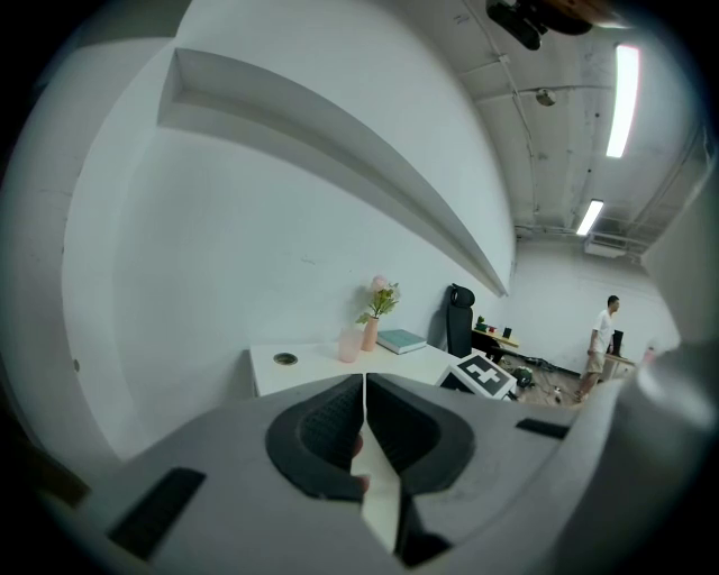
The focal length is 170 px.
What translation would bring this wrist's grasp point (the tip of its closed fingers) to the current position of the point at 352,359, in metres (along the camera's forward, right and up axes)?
(0.402, -0.040, -0.174)

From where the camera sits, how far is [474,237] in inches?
42.40

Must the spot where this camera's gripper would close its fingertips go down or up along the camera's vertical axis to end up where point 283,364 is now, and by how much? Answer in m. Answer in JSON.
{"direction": "down", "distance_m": 0.153}

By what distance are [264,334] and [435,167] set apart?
3.176 feet

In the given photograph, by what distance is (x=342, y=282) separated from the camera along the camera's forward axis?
2.097 ft

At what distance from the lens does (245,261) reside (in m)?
0.424

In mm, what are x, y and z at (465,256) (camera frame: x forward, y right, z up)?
(1410, 952, 291)

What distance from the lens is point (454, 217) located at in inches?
34.15

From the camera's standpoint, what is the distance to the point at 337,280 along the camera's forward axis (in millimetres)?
626

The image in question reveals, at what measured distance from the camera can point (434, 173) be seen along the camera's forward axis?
2.124ft

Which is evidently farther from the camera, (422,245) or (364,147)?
(422,245)

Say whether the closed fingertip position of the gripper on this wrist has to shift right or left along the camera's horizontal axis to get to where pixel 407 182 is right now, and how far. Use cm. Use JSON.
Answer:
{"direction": "right", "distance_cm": 19.1}

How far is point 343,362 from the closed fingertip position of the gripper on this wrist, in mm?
441

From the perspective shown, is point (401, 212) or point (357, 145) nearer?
point (357, 145)

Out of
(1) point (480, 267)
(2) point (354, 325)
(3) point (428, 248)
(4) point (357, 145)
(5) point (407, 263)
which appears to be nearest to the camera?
(4) point (357, 145)

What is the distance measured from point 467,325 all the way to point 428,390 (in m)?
1.488

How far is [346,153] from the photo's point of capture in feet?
1.786

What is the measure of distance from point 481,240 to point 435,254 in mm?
552

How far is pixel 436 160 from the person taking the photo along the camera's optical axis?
65.1 cm

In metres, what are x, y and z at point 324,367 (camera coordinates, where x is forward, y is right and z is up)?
(0.450, -0.108, -0.227)

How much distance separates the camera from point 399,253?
819 millimetres

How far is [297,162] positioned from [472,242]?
1256 mm

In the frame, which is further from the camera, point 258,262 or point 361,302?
point 361,302

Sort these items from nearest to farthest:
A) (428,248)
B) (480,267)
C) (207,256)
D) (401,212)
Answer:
(207,256), (401,212), (428,248), (480,267)

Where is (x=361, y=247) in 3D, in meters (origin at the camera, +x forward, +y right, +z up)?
(0.669, -0.004, 0.163)

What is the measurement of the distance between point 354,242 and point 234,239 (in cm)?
41.2

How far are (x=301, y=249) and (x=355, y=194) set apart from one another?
1.006 feet
